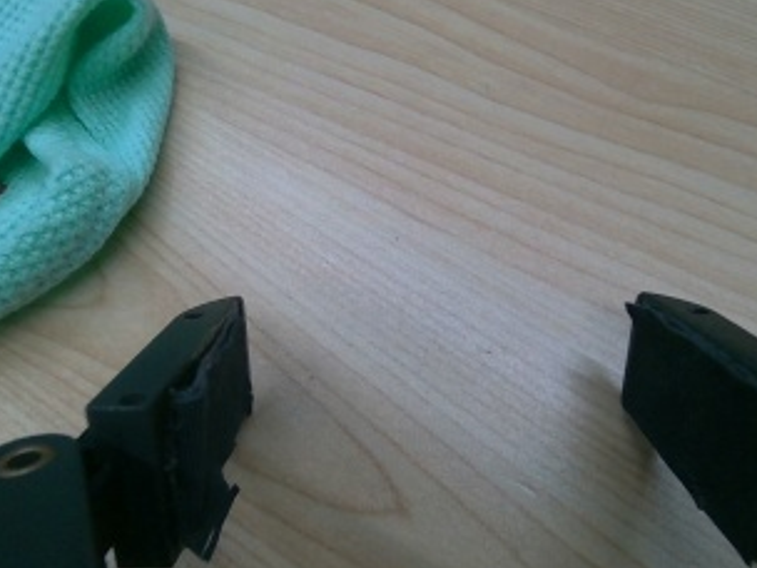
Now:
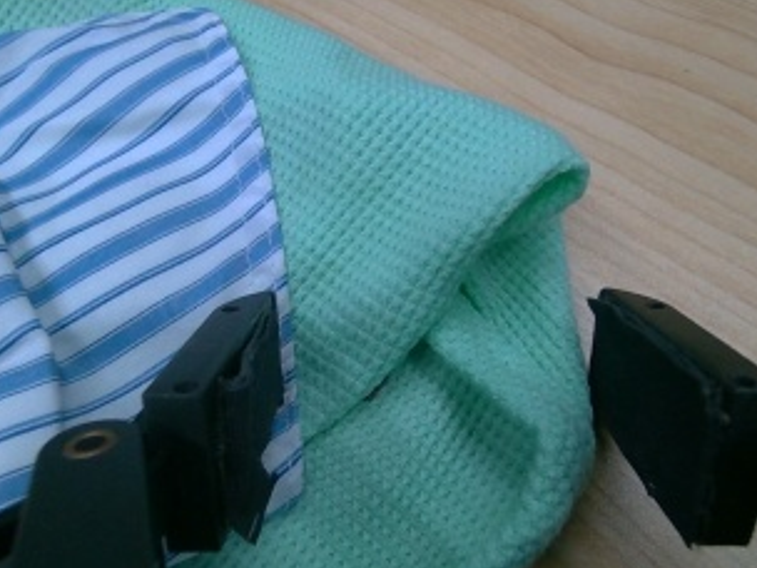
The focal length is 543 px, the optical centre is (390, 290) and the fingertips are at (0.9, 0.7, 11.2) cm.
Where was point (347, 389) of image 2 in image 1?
out of view
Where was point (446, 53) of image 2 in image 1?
out of view
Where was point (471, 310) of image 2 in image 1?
[80, 128]
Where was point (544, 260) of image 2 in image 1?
[140, 88]
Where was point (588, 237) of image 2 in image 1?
[202, 84]
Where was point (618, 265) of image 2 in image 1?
[222, 100]
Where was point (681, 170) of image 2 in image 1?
[289, 35]
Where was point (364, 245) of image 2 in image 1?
out of view
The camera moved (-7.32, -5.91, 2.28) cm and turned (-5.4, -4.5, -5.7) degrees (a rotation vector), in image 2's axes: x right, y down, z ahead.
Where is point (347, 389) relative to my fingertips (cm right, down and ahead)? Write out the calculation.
Match in image 1: out of view, so can't triangulate
Estimated depth ≈ 8.8 cm
Right of the camera = (x - centre x) × depth / focal length = (347 - 390) × 8.8 / 543 = -0.7 cm
Down from the camera = (y - centre y) × depth / focal length = (389 - 290) × 8.8 / 543 = 1.6 cm
From the fingertips = (right, down, depth) - fingertips = (-0.7, 1.6, 8.8) - (0.9, 0.7, 11.2) = (-1.6, 0.9, -2.4) cm
Is that point where the fingertips would close? maybe
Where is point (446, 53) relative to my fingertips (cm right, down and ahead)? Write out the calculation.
Match in image 1: out of view, so can't triangulate
Estimated depth ≈ 14.6 cm
Right of the camera = (x - centre x) × depth / focal length = (446 - 390) × 14.6 / 543 = 1.5 cm
Down from the camera = (y - centre y) × depth / focal length = (53 - 290) × 14.6 / 543 = -6.4 cm
From the fingertips = (right, down, depth) - fingertips = (1.5, -6.4, 14.6) - (0.9, 0.7, 11.2) = (0.6, -7.1, 3.4) cm
Is that point where the fingertips would close? no
